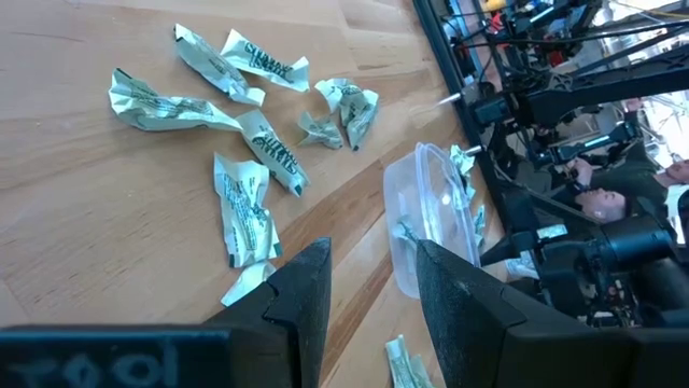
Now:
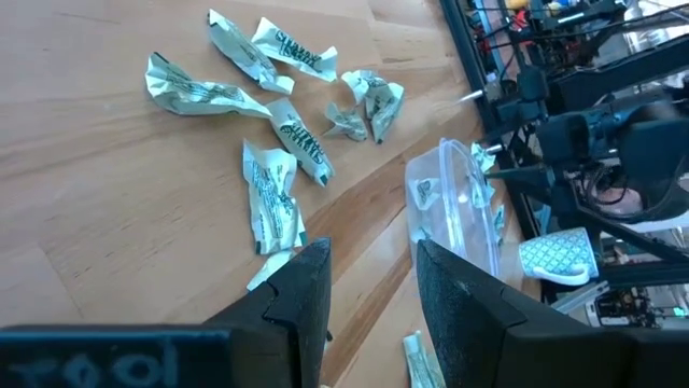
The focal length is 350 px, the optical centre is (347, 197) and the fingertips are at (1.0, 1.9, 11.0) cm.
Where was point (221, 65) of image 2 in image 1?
[189, 79]
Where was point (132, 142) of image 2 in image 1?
[97, 161]
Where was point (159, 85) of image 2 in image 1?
[124, 102]
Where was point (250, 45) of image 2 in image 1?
[218, 58]
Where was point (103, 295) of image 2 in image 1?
[67, 318]
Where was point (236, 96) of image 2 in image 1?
[204, 110]
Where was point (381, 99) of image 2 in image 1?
[356, 107]
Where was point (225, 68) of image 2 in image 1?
[193, 82]
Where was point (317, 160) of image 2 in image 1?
[290, 170]
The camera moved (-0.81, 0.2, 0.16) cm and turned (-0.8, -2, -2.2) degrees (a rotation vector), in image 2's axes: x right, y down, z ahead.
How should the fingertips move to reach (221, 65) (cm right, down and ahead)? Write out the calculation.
In image 1: (189, 79)
Lens distortion: small
Without the rotation = (189, 79) rotated by (0.8, 2, 2.2) degrees = (207, 70)
Disparity in x = 207 − 221 = -14 px
Pixels from centre = 207 − 347 = -140 px
Depth = (focal length × move right − pixels from centre × move ahead) ÷ disparity = (350 × (-0.81) − (-140) × 0.16) ÷ (-14) = (-283.5 − (-22.4)) ÷ (-14) = -261.1 ÷ (-14) = 18.7 cm
Right of the camera = (x − centre x) × depth ÷ focal length = (221 − 347) × 18.7 ÷ 350 = -6.7 cm
Down from the camera = (y − centre y) × depth ÷ focal length = (65 − 197) × 18.7 ÷ 350 = -7.1 cm
From the fingertips = (right, down, depth) − fingertips = (-6.7, -7.1, 18.7) − (1.0, 1.9, 11.0) = (-7.7, -9.0, 7.7) cm
Between the fingers? no
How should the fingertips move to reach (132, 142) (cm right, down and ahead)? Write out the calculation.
In image 1: (97, 161)
Lens distortion: small, but there's too little parallax to triangulate reliably
Estimated depth ≈ 13.9 cm
Right of the camera = (x − centre x) × depth ÷ focal length = (132 − 347) × 13.9 ÷ 350 = -8.5 cm
Down from the camera = (y − centre y) × depth ÷ focal length = (142 − 197) × 13.9 ÷ 350 = -2.2 cm
From the fingertips = (right, down, depth) − fingertips = (-8.5, -2.2, 13.9) − (1.0, 1.9, 11.0) = (-9.5, -4.1, 2.9) cm
Between the fingers? no
